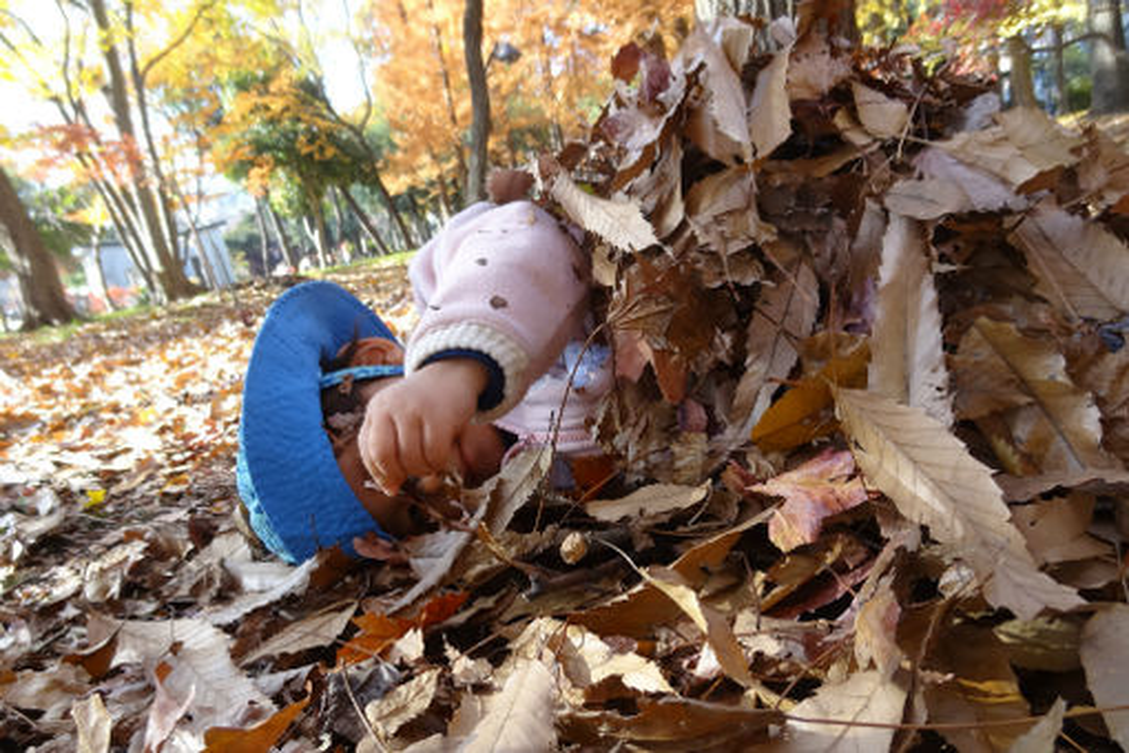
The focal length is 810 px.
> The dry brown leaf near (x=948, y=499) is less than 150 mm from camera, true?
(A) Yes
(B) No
B
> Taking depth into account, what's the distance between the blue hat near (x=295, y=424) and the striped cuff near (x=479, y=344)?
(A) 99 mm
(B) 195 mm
B
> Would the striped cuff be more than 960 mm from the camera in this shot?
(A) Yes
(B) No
B
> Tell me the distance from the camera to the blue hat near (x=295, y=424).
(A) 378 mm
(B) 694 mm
B
